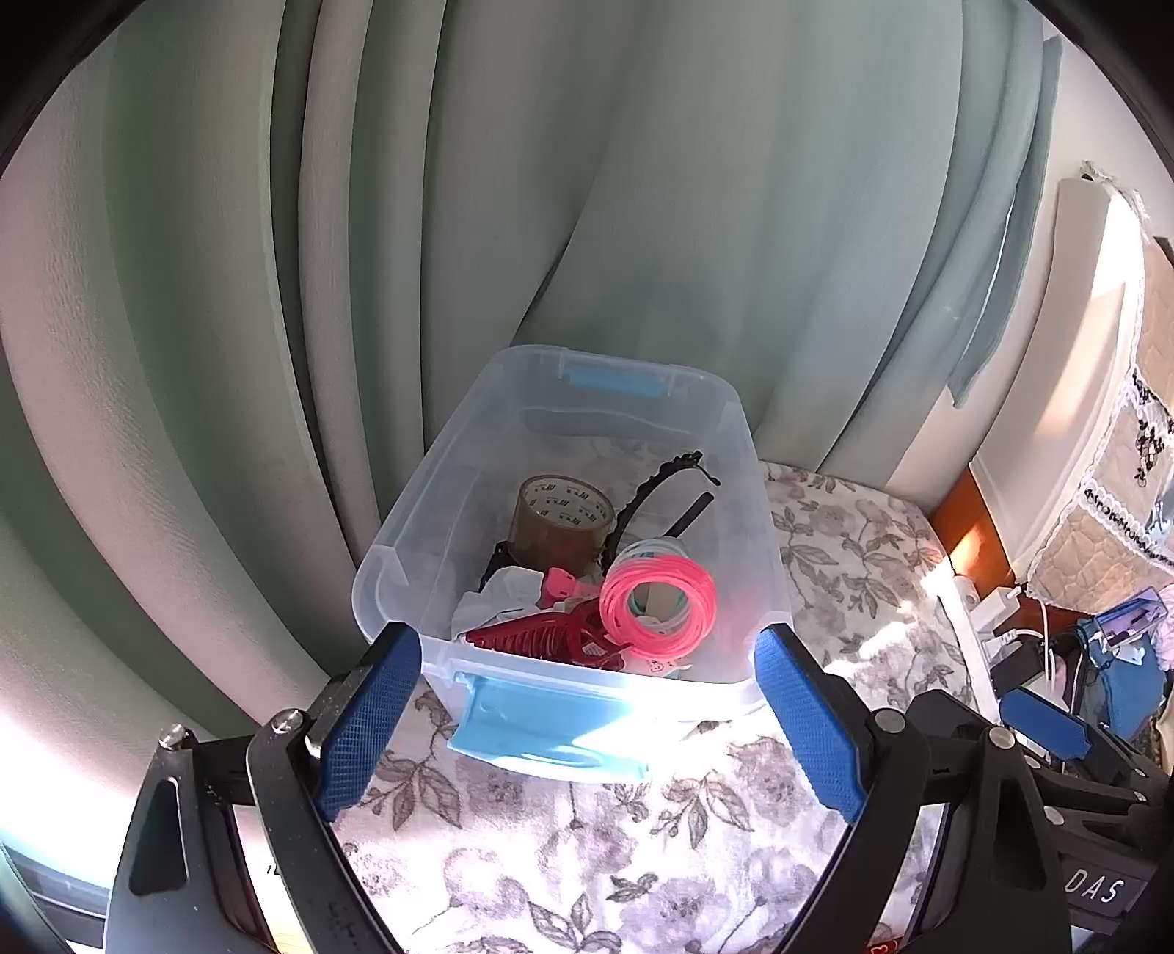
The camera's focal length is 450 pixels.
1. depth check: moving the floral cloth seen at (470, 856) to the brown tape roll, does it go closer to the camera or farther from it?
farther
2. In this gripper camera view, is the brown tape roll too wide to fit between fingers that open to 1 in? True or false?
true
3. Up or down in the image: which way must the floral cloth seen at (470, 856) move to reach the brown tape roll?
up
